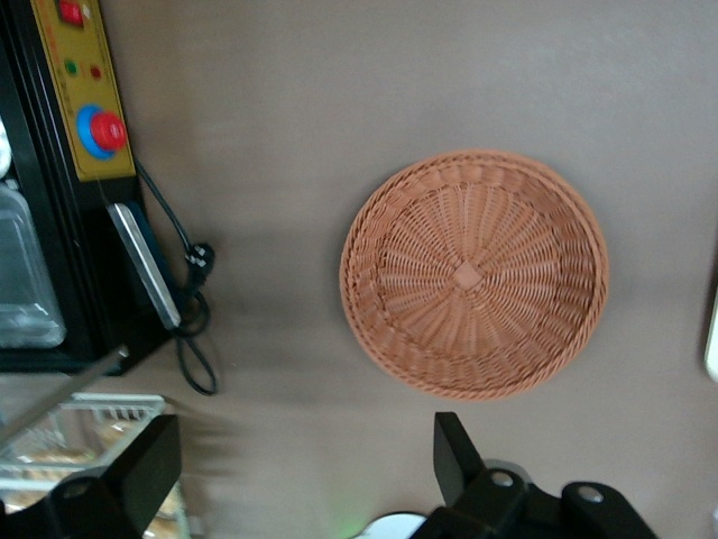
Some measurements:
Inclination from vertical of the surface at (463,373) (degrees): 34
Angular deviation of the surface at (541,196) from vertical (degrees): 33
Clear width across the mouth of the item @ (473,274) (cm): 27.4
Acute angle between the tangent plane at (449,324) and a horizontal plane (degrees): 1
